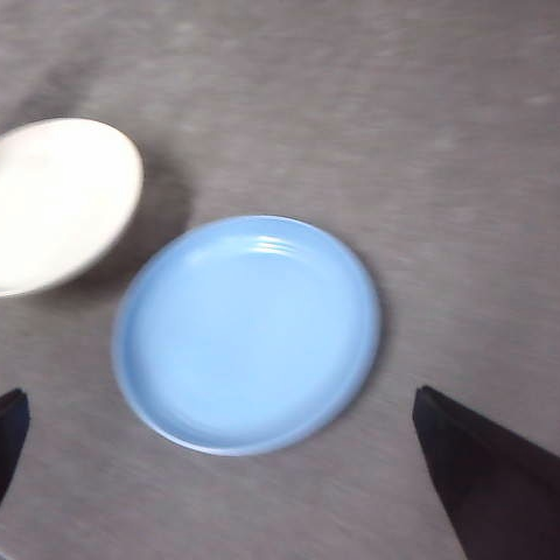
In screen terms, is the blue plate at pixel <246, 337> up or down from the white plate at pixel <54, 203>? Down
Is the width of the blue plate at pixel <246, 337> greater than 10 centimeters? Yes
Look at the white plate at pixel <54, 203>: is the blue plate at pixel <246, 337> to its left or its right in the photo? Right
